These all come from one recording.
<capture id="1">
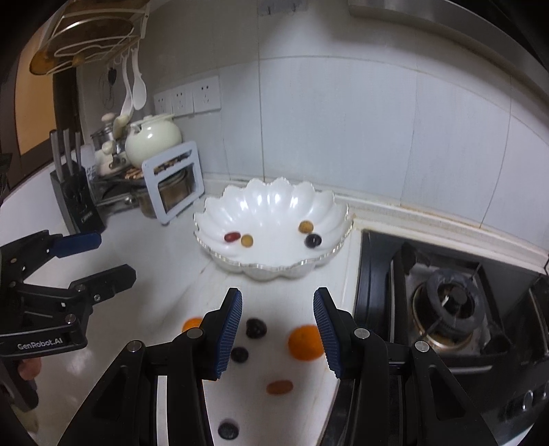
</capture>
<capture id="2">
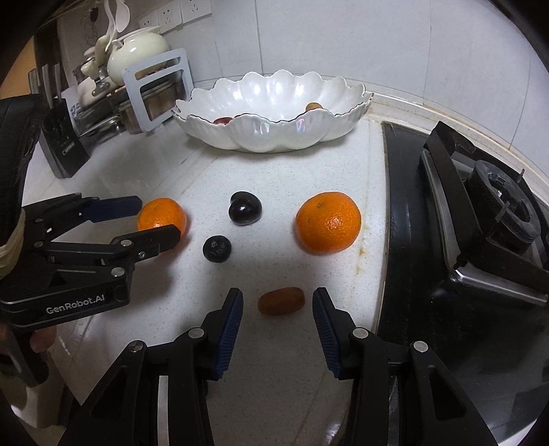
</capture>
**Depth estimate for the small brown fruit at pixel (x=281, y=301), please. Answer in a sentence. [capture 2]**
The small brown fruit at pixel (x=281, y=301) sits about 123mm away.

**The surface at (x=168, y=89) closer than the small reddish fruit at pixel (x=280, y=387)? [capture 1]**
no

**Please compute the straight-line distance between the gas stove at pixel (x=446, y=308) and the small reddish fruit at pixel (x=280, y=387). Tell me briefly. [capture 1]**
Straight line: 246mm.

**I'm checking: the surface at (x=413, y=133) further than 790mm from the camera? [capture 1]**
no

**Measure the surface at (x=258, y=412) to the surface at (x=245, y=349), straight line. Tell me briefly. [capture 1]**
Around 82mm.

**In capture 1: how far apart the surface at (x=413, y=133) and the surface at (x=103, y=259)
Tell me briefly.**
Close to 736mm.

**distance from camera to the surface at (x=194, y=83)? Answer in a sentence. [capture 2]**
That's 419mm.

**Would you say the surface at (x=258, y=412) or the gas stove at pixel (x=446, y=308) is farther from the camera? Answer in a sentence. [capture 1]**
It's the gas stove at pixel (x=446, y=308).

